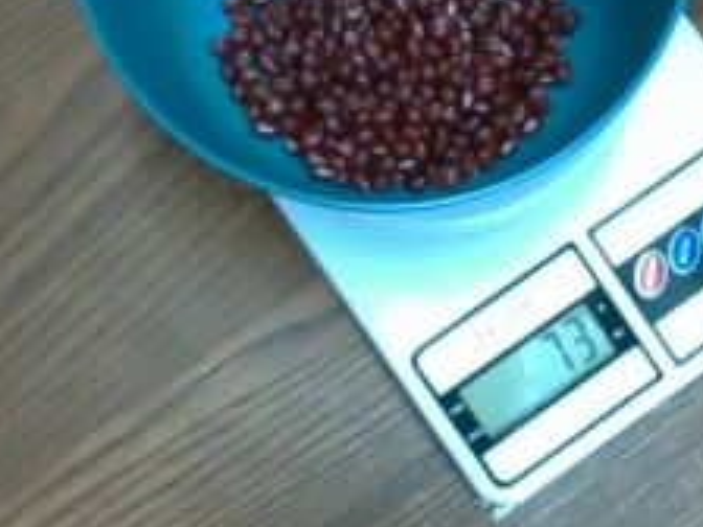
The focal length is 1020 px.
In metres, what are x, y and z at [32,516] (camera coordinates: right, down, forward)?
(-0.109, 0.088, 0.361)

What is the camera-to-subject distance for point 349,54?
1.070ft

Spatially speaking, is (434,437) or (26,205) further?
(26,205)

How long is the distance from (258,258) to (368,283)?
0.048 meters

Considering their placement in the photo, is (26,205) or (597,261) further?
(26,205)

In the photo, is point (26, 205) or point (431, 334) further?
point (26, 205)

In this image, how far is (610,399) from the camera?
336 mm

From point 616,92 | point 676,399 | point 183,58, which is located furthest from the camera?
point 676,399

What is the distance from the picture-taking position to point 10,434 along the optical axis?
36.7cm

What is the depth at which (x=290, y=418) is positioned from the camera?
36.0 centimetres

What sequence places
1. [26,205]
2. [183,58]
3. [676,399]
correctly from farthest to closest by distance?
1. [26,205]
2. [676,399]
3. [183,58]

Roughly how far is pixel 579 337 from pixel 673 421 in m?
0.049

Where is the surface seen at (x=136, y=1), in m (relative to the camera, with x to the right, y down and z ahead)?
(-0.060, -0.074, 0.311)

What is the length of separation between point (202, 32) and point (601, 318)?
0.518 ft

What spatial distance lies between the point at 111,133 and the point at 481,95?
0.464 ft

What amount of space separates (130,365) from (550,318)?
0.148 m

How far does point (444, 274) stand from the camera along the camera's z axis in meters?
0.342

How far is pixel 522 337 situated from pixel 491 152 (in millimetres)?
64

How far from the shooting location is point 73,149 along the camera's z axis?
386mm

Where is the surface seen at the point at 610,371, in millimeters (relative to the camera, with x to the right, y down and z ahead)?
(88, 37, 337)

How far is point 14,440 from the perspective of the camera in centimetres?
36.6

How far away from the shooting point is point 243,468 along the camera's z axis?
0.358 metres

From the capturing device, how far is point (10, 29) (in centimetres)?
39.6
